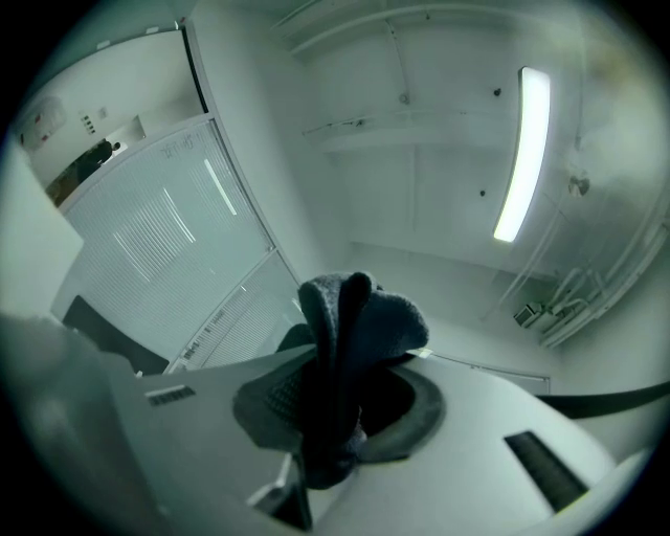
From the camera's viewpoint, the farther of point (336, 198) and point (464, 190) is point (336, 198).
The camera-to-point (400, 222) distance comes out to 2.15 metres.
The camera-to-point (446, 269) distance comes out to 2.13 metres.
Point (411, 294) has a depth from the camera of 2.12 metres.
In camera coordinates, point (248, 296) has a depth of 1.38 metres.
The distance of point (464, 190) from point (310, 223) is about 1.86 metres.
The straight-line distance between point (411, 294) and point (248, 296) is 2.04 metres.
